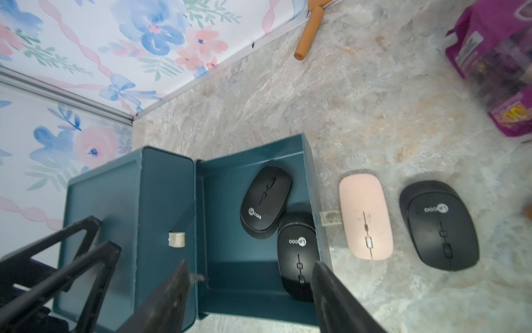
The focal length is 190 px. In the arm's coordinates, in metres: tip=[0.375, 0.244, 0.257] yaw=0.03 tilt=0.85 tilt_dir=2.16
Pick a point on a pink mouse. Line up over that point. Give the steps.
Pink mouse: at (365, 216)
Spot straight below the gripper: (333, 233)
Gap right in the picture ≈ 0.047 m
Gap up in the picture ≈ 0.025 m
Picture right, in the arm's axes = (cos(yaw), sin(yaw)) = (cos(0.03), sin(0.03)) = (1.000, 0.030)
Picture up, in the arm's axes = (-sin(yaw), cos(yaw)) = (-0.030, 1.000)
Move = gap right × picture right + gap up × picture up = 0.047 × (1.000, 0.030) + 0.025 × (-0.030, 1.000) = (0.046, 0.026) m
Target = tip + move = (0.375, 0.244) + (0.046, 0.026) = (0.421, 0.270) m
Length of the move = √(0.046² + 0.026²) = 0.053 m
Lined up already (within 0.02 m)? 0.053 ≥ 0.02, so no
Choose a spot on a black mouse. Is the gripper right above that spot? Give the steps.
Black mouse: at (439, 225)
Spot straight below the gripper: (333, 233)
Gap right in the picture ≈ 0.121 m
Gap up in the picture ≈ 0.016 m
Picture right, in the arm's axes = (cos(yaw), sin(yaw)) = (cos(0.03), sin(0.03)) = (1.000, 0.030)
Picture up, in the arm's axes = (-sin(yaw), cos(yaw)) = (-0.030, 1.000)
Move = gap right × picture right + gap up × picture up = 0.121 × (1.000, 0.030) + 0.016 × (-0.030, 1.000) = (0.121, 0.020) m
Target = tip + move = (0.375, 0.244) + (0.121, 0.020) = (0.496, 0.264) m
Length of the move = √(0.121² + 0.020²) = 0.123 m
Lined up (within 0.02 m)? 0.123 ≥ 0.02, so no
